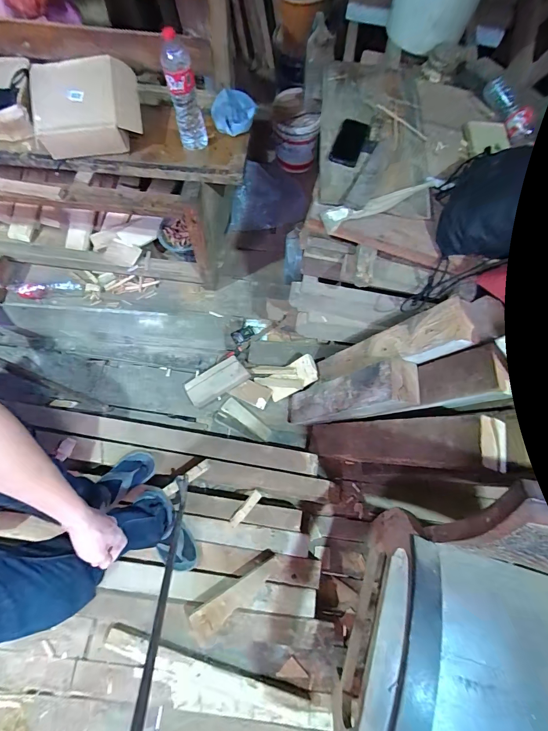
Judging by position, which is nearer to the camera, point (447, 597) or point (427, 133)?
point (447, 597)

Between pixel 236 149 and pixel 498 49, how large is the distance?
119.1cm

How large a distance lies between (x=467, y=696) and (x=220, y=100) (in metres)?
1.854

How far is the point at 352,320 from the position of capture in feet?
3.654

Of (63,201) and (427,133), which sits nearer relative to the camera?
(427,133)

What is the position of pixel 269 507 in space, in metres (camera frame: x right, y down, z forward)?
(-0.015, 0.468, 1.111)

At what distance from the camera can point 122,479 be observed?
1077 millimetres

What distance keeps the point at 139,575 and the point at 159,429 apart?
44.2cm

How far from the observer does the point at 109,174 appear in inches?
46.50

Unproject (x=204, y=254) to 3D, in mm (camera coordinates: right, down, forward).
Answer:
(-286, -453, 1376)

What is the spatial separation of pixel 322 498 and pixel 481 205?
0.929 m

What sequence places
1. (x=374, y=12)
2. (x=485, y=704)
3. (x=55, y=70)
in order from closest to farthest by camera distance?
1. (x=485, y=704)
2. (x=55, y=70)
3. (x=374, y=12)

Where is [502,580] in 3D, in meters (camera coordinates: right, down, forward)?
(0.550, 0.519, 0.821)

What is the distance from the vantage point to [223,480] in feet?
3.712

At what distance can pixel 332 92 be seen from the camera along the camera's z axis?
102.6 cm

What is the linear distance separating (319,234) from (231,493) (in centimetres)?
91.4

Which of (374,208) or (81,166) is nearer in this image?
(374,208)

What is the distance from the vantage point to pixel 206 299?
5.044 feet

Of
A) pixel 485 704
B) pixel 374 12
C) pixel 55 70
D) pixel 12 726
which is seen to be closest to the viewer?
pixel 485 704

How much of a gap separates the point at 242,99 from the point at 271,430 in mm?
1220

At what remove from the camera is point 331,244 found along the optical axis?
92.7 centimetres

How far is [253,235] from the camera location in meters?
1.629

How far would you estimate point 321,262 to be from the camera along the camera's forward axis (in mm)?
977
